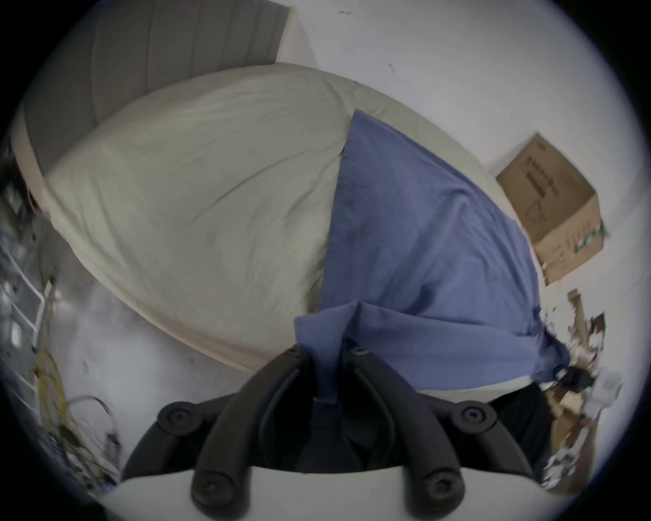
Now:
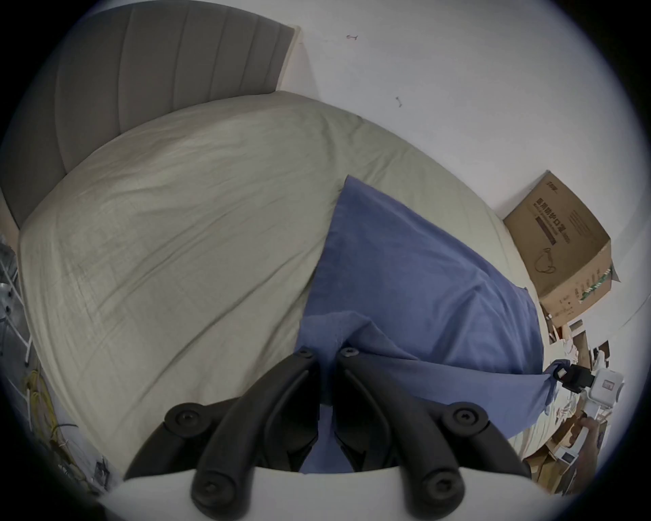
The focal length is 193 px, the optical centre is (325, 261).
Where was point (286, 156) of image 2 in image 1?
[305, 99]
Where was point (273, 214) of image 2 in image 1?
[308, 124]
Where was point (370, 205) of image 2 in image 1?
[375, 128]
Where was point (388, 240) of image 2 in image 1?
[391, 147]
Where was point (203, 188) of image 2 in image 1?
[249, 109]
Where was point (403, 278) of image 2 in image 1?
[407, 168]
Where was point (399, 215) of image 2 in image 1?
[398, 137]
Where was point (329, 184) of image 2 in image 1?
[342, 115]
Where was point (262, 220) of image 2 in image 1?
[301, 125]
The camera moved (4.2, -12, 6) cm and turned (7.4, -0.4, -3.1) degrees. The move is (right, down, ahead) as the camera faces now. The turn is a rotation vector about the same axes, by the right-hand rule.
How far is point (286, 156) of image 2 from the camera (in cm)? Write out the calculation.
In image 1: (305, 99)
Lens distortion: too large to triangulate
Depth ≈ 28.1 cm
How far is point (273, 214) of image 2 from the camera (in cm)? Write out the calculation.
In image 1: (308, 124)
Lens distortion: too large to triangulate
Depth ≈ 20.0 cm
